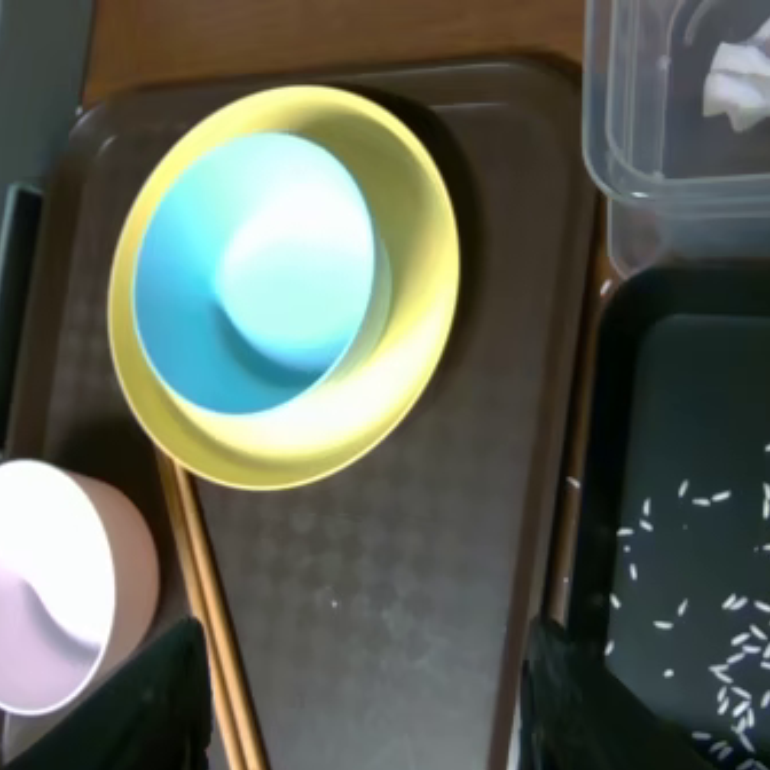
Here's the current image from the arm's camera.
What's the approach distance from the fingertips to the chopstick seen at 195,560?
23 centimeters.

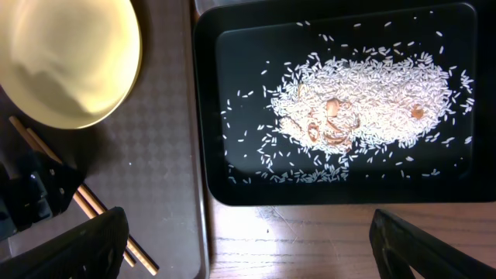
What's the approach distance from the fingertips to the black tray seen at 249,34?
21 centimeters.

